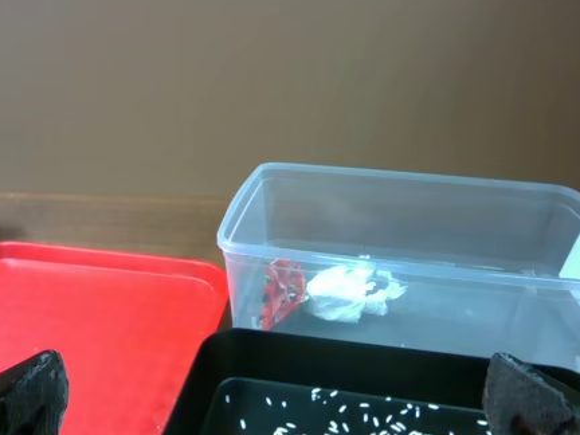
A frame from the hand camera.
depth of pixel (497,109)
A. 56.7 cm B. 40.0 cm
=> A.
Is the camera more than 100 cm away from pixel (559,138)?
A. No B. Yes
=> A.
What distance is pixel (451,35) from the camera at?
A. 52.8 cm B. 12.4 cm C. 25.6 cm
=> A.
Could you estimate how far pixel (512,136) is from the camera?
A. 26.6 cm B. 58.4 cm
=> B.
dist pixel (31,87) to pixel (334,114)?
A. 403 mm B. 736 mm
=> A.
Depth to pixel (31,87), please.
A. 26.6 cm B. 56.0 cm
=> B.
